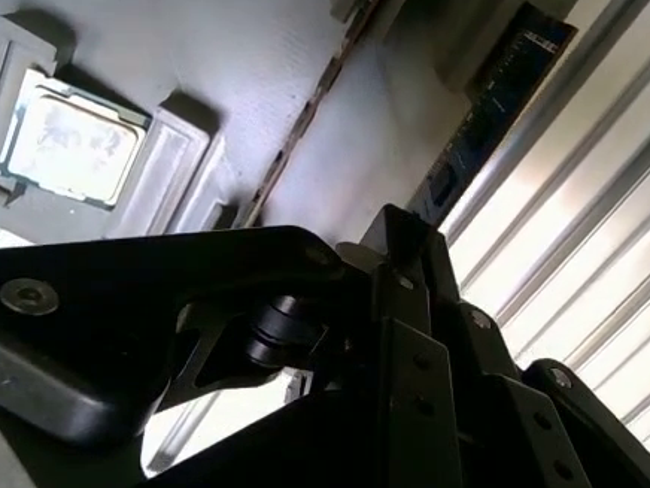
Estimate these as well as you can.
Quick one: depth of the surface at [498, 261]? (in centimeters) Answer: It's roughly 21.1 cm from the lens.
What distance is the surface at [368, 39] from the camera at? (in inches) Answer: I'd estimate 6.9 in.
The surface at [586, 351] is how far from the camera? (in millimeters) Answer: Somewhere near 227 mm.
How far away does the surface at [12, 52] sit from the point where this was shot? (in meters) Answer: 0.175 m or so.
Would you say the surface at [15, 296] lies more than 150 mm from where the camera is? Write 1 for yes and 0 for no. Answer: 0
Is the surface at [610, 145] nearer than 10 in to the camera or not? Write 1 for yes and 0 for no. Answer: 1
